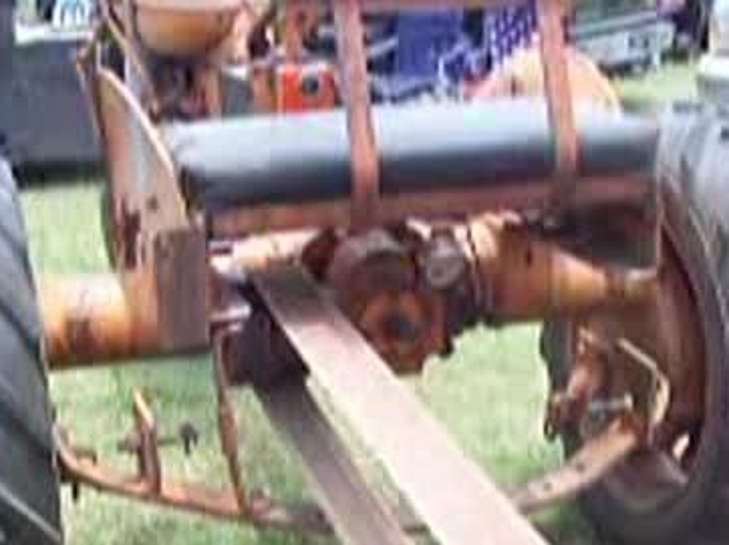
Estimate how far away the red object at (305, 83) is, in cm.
452.3
